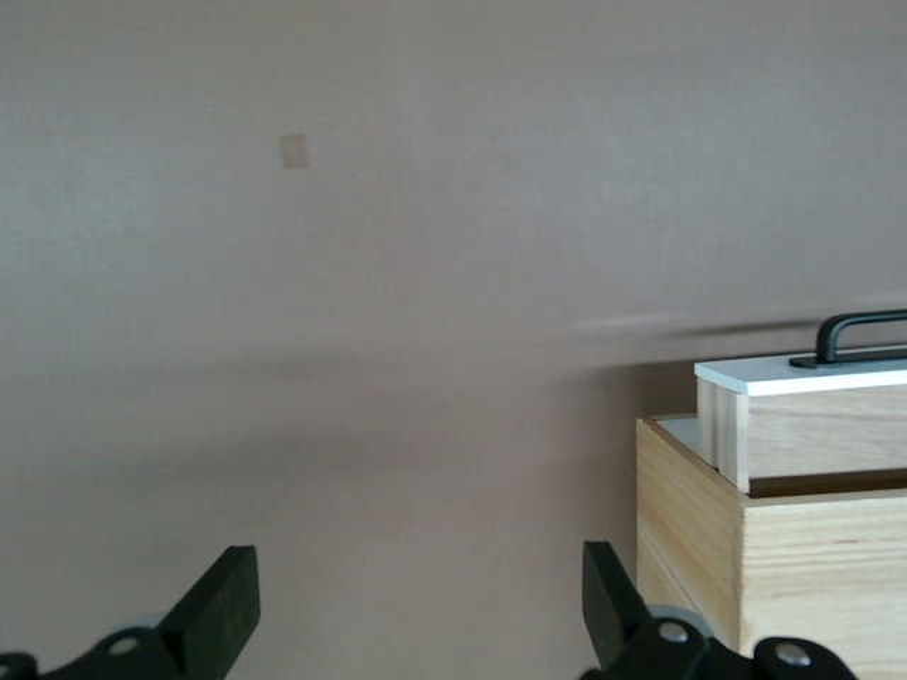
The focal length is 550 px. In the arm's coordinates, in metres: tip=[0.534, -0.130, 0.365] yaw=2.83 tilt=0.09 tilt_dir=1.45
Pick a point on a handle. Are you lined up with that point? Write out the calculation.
Handle: at (826, 357)
Spot straight below the gripper: (440, 343)
Error right in the image: about 0.272 m
Error up in the image: about 0.010 m, ignoring height (the point only appears below the landing spot because of the viewpoint)
Image right, in the arm's axes = (cos(yaw), sin(yaw)) = (cos(2.83), sin(2.83)) = (-0.952, 0.307)
Image up, in the arm's axes = (-sin(yaw), cos(yaw)) = (-0.307, -0.952)
Move = error right * image right + error up * image up = 0.272 * (-0.952, 0.307) + 0.010 * (-0.307, -0.952) = (-0.262, 0.074) m
New position = tip + move = (0.534, -0.130) + (-0.262, 0.074) = (0.272, -0.056) m
Distance to move = sqrt((-0.262)^2 + 0.074^2) = 0.272 m
Lined up (within 0.02 m)? 0.272 >= 0.02, so no
